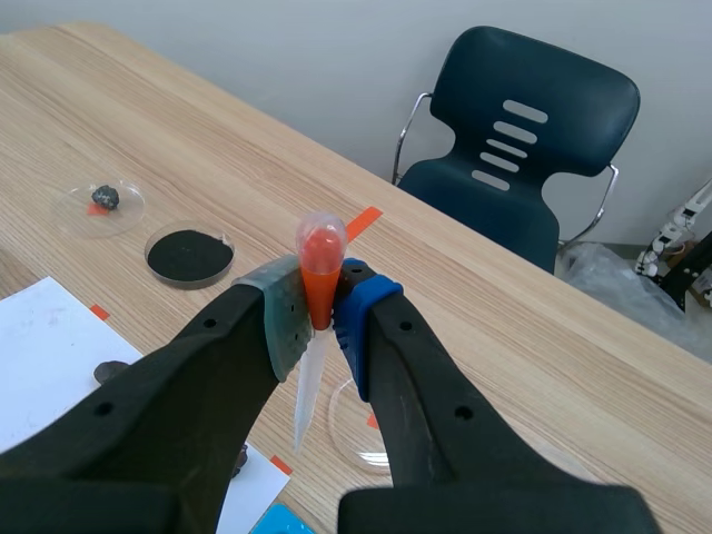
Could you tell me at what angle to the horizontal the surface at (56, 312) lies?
1°
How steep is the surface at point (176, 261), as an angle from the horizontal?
1°
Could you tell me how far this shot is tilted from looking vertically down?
43°
